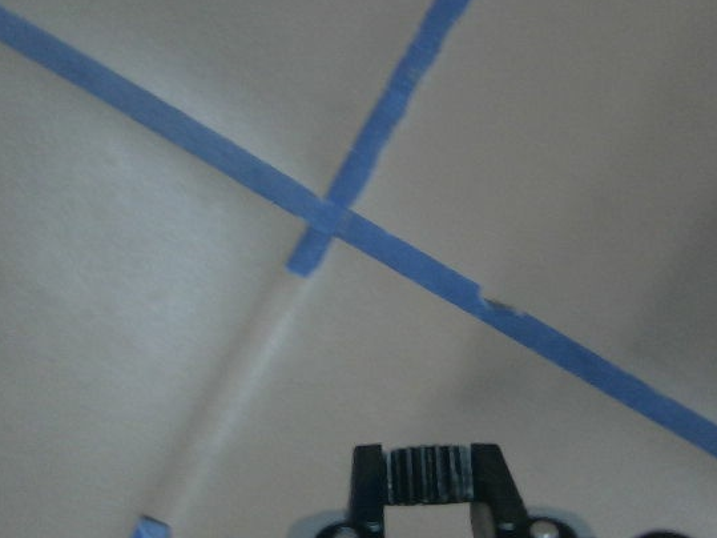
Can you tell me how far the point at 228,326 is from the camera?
210 millimetres

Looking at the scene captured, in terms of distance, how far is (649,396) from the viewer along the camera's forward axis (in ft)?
0.685

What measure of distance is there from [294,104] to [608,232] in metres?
0.110

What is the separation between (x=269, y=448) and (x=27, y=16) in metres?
0.161

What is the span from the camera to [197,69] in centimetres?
19.7

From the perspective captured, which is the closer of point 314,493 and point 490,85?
point 490,85

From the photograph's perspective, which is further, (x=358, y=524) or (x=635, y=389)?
(x=635, y=389)

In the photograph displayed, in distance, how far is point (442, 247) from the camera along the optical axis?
0.203 meters

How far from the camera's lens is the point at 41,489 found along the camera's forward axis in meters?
0.223

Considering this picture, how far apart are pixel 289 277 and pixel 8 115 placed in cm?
10.4

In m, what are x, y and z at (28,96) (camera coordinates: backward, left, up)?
(-0.200, 0.105, 0.055)

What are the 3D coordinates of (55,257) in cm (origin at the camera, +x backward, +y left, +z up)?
(-20.9, 10.1, 0.4)

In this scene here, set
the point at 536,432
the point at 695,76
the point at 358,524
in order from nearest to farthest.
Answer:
1. the point at 358,524
2. the point at 695,76
3. the point at 536,432

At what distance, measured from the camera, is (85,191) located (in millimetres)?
205

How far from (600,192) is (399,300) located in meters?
0.074

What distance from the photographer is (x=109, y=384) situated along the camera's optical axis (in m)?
0.216

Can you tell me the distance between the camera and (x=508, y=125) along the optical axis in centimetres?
19.6

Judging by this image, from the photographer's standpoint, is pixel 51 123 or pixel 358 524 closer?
pixel 358 524

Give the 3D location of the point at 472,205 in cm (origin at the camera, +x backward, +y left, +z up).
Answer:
(-20.0, -3.7, 2.1)

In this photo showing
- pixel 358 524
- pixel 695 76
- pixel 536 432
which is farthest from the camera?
pixel 536 432

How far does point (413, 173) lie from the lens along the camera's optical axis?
7.85 inches

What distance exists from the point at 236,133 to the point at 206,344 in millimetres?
71

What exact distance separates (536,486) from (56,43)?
0.711 feet
